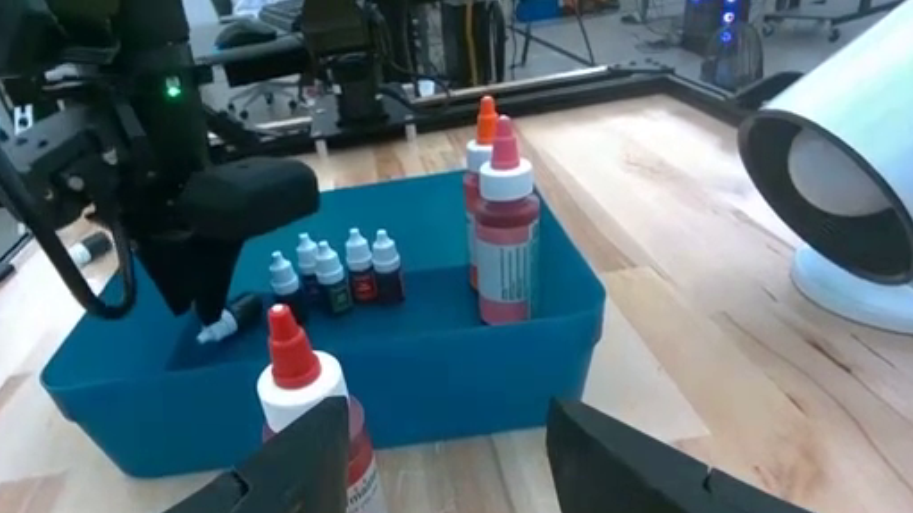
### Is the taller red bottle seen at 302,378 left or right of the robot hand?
left

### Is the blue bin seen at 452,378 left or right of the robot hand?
right

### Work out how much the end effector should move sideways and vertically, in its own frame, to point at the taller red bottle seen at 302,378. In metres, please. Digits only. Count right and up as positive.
-0.038, -0.023

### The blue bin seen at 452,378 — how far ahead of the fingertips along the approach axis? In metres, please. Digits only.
0.131

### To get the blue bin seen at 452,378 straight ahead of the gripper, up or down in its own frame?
down

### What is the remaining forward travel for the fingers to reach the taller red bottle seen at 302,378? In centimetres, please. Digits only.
6.3

